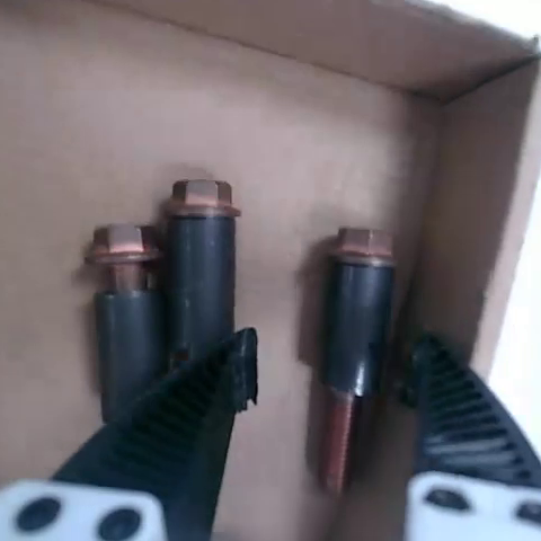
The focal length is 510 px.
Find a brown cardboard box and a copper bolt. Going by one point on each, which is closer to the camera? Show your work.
Brown cardboard box: at (397, 115), depth ~ 15.7 cm
Copper bolt: at (124, 248), depth ~ 13.4 cm
Comparison: 13.4 < 15.7
Closer: copper bolt
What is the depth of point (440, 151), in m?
0.157
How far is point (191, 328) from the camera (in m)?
0.135
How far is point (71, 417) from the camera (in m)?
0.146
